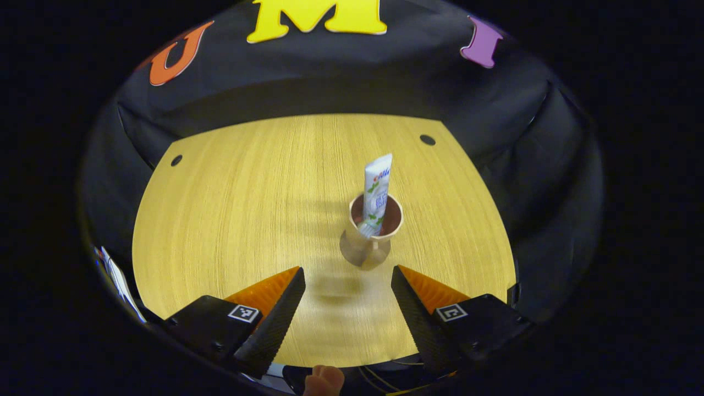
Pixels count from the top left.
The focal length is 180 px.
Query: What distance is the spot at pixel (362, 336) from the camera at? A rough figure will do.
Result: The depth is 7 in.
